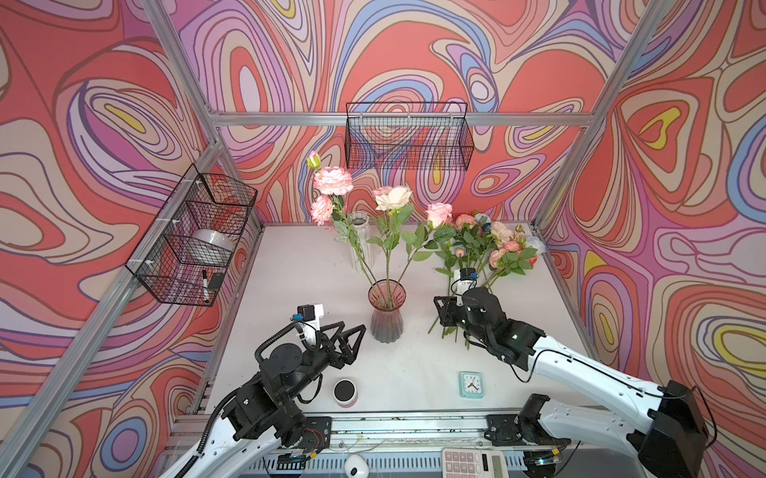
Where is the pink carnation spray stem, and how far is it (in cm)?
(330, 183), 57.9 cm
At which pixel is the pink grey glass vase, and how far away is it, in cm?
(386, 297), 80.8 cm
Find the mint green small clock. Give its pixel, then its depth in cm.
(471, 384), 80.6 cm
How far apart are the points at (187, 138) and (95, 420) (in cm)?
70.5
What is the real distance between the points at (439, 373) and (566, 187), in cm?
83.7
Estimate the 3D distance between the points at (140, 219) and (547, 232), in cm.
136.3
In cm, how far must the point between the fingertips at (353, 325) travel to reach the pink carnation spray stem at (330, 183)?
33.3
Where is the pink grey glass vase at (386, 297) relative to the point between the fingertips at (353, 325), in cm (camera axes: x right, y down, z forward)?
7.9, -4.9, 11.3
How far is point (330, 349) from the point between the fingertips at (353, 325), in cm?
11.2
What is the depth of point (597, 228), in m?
0.93
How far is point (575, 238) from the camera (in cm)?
103.7
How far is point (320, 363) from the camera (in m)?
0.60
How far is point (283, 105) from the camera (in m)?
0.91
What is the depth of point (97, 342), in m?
0.54
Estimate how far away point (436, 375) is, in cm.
84.0
